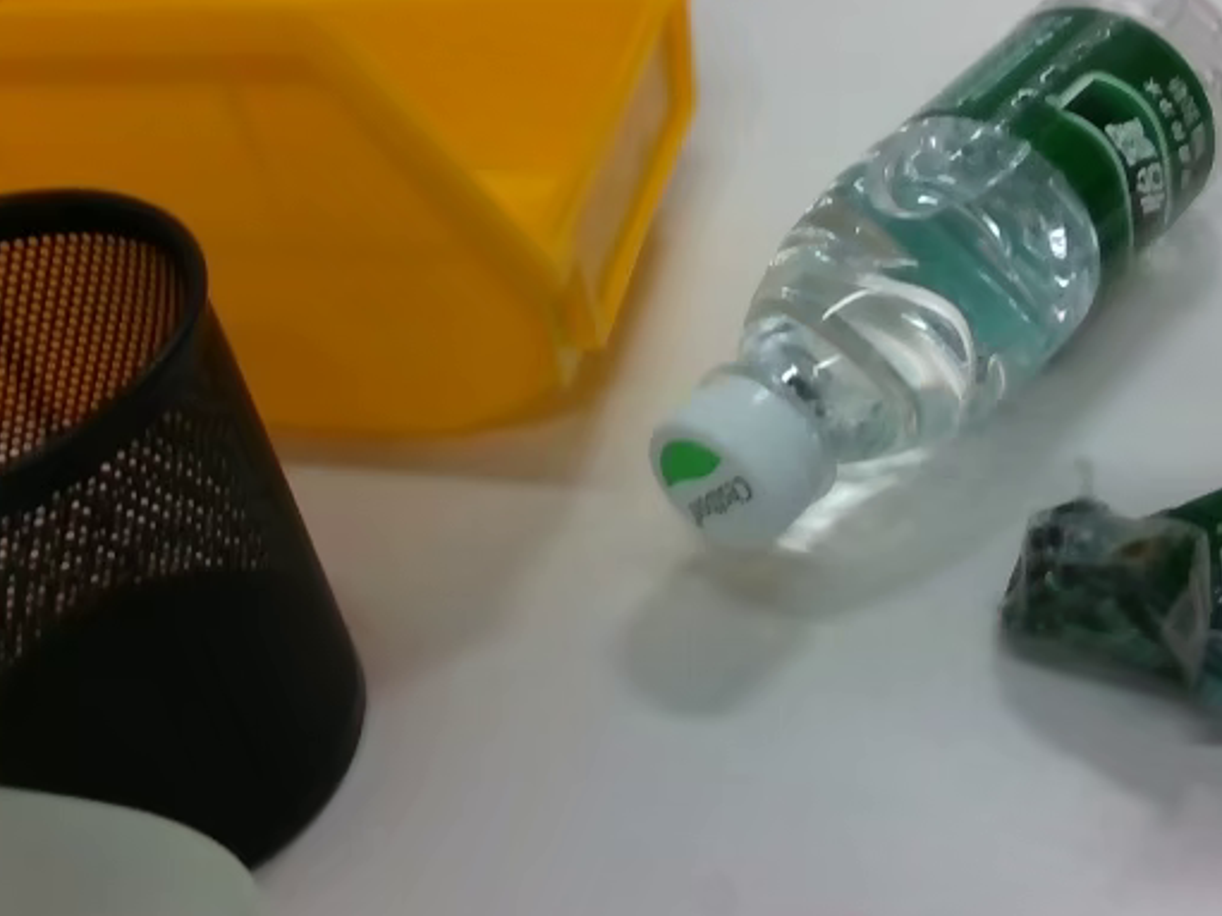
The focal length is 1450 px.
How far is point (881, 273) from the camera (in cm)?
29.2
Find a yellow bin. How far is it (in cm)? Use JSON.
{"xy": [49, 13], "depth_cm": 27.6}
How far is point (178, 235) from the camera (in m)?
0.24
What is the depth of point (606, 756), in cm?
27.8
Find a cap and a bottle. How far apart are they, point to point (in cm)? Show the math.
Cap: at (740, 460), depth ~ 27.5 cm
Bottle: at (952, 259), depth ~ 29.3 cm
Gap across the image ~ 6.0 cm
Depth gap = 29.3 - 27.5 = 1.8 cm
Distance = sqrt(gap across the image**2 + depth gap**2) = sqrt(6.0**2 + 1.8**2) = 6.3 cm
